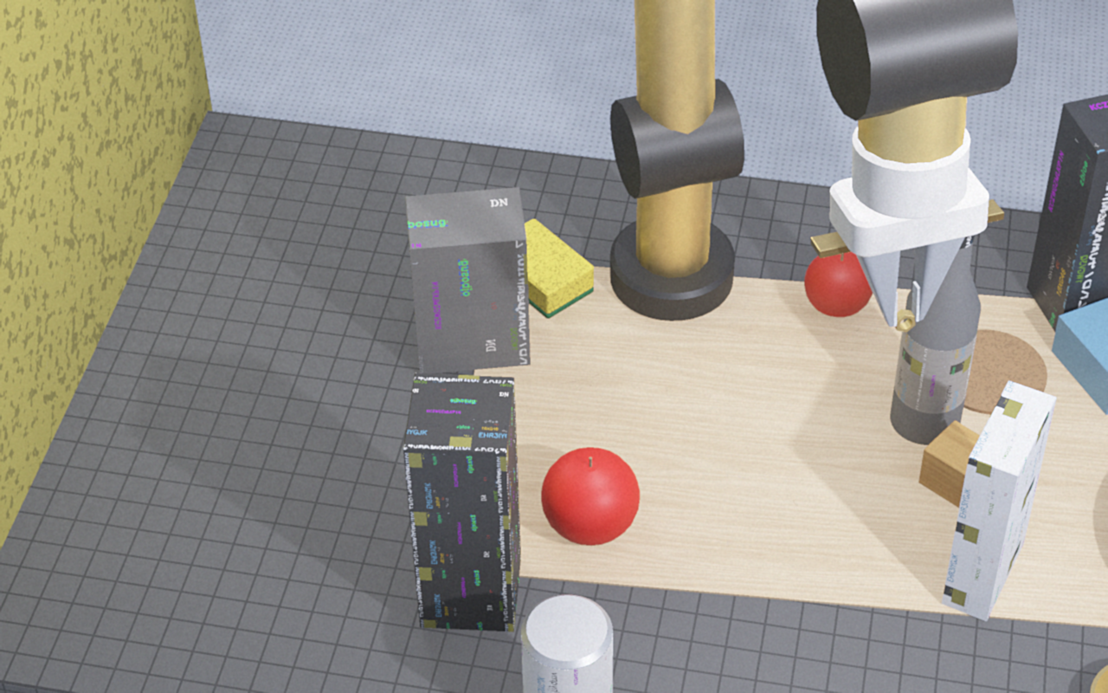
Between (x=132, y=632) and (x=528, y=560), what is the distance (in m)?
0.318

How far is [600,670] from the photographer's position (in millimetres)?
1582

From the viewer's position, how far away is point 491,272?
1840 mm

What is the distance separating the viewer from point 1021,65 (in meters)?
3.519

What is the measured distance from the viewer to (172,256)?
2032 mm

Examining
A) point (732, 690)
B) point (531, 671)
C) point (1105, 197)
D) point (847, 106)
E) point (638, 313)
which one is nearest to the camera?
point (847, 106)

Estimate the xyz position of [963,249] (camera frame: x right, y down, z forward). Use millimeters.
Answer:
(319, -75, 1716)

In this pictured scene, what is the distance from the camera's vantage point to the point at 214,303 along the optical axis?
78.29 inches

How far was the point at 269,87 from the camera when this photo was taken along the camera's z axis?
350.6 cm

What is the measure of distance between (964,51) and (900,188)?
10.0 cm

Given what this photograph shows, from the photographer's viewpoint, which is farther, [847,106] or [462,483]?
[462,483]

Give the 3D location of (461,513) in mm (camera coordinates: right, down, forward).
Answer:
(-68, 123, 1626)

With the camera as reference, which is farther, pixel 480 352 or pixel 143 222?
pixel 143 222

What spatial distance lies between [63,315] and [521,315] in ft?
1.271

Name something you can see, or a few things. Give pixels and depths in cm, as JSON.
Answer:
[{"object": "sponge", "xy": [554, 272], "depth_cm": 196.1}, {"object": "box", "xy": [469, 280], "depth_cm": 184.4}]

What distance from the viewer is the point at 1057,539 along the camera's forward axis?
5.860 ft

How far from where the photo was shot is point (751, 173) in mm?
3349

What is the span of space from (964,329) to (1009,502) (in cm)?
18.7
